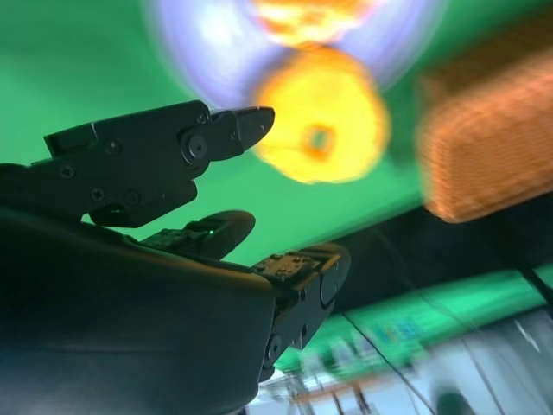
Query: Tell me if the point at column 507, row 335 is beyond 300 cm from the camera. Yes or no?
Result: no
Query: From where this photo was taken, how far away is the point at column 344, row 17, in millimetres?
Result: 245 mm
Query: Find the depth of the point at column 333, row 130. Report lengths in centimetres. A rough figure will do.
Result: 26 cm
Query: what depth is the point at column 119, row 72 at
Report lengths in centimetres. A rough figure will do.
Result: 25 cm
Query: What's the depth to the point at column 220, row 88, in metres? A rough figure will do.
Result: 0.27 m
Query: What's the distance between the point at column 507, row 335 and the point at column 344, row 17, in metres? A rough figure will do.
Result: 1.54 m
